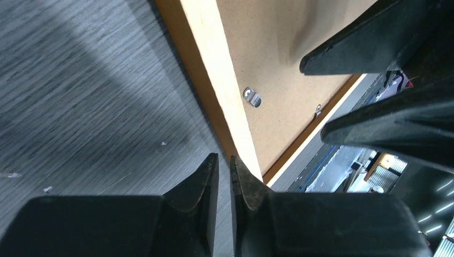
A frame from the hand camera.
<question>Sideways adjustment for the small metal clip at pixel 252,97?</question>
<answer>20 mm to the right</answer>
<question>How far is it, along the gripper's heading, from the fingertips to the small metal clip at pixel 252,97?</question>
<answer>37 mm</answer>
